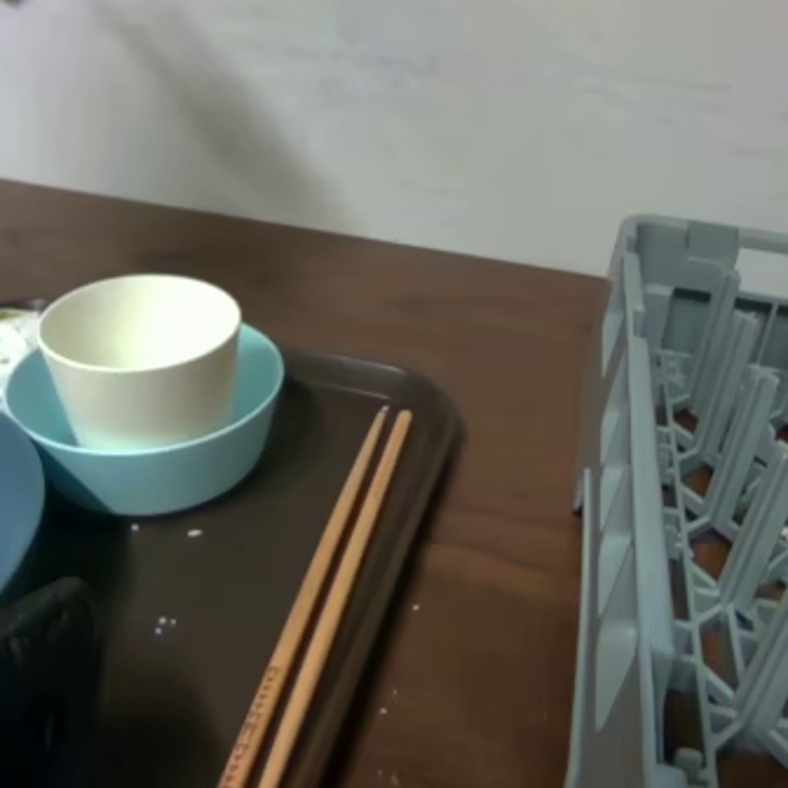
The image puts the white cup at x=137, y=334 at a depth of 32.9 centimetres.
The span of the white cup at x=137, y=334 from edge to edge is 6.5 centimetres.
